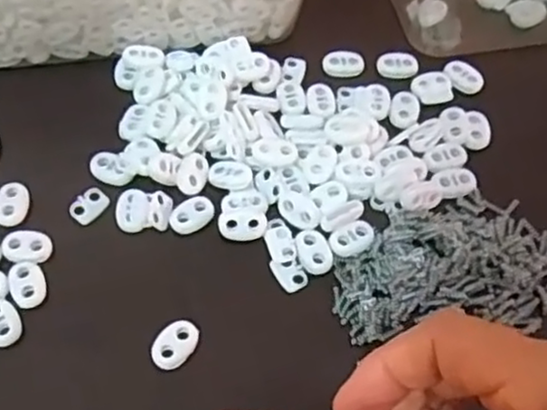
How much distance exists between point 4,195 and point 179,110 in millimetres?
95

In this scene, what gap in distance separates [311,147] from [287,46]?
0.273 feet

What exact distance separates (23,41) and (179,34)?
0.269ft

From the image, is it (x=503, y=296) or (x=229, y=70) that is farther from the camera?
(x=229, y=70)

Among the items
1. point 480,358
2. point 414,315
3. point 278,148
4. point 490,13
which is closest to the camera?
point 480,358

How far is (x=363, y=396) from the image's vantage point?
221mm

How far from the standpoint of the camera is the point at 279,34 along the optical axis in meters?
0.391

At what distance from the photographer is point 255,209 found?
13.04 inches

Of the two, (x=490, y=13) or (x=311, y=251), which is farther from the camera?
(x=490, y=13)

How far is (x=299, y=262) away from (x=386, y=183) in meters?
0.058

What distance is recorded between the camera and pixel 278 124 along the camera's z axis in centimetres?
35.9

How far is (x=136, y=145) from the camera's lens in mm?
344

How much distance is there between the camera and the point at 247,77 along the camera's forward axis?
370 mm

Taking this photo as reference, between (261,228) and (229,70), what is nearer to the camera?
(261,228)

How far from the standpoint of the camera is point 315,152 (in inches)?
13.57

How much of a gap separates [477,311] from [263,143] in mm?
128

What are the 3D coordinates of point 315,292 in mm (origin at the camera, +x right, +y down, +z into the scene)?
(19, 40, 317)

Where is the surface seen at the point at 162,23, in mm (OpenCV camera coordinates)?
(-59, -96, 365)

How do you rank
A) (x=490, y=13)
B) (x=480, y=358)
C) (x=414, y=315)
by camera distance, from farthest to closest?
(x=490, y=13) > (x=414, y=315) > (x=480, y=358)

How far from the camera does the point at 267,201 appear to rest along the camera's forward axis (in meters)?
0.335

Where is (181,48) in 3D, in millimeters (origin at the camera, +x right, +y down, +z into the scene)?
(-51, -87, 382)

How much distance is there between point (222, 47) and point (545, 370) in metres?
0.248

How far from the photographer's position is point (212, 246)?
0.324 m
